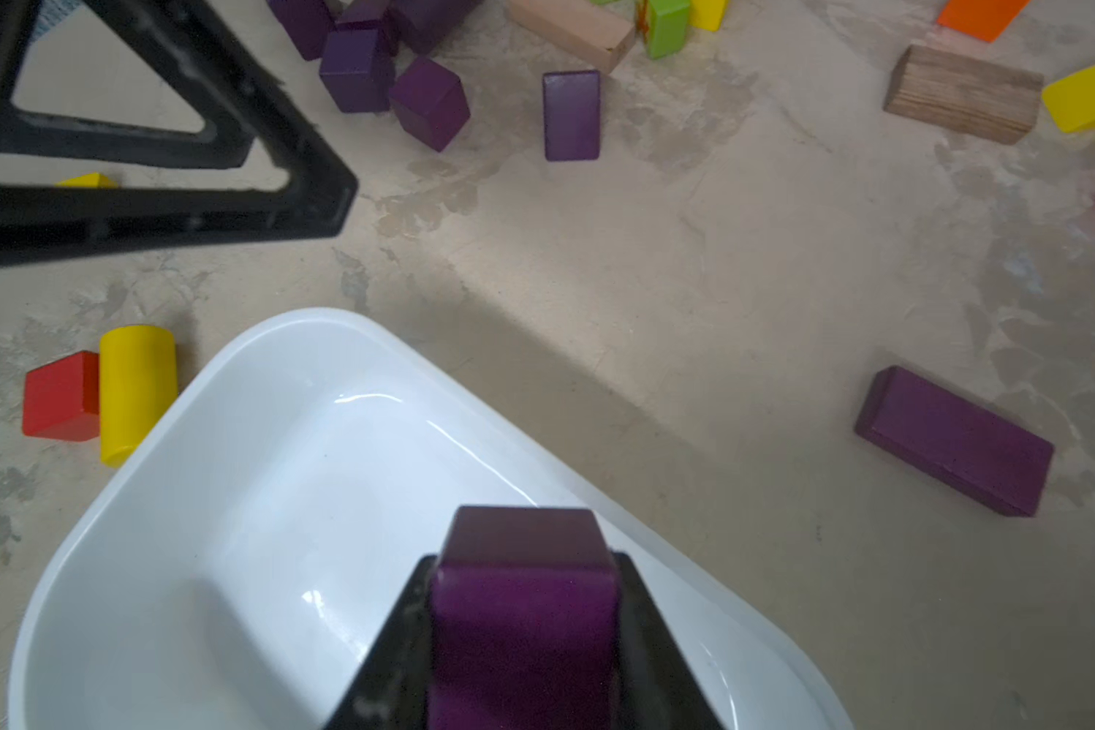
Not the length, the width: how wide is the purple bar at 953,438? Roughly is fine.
About 3 cm.
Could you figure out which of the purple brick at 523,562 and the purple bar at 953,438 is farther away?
The purple bar.
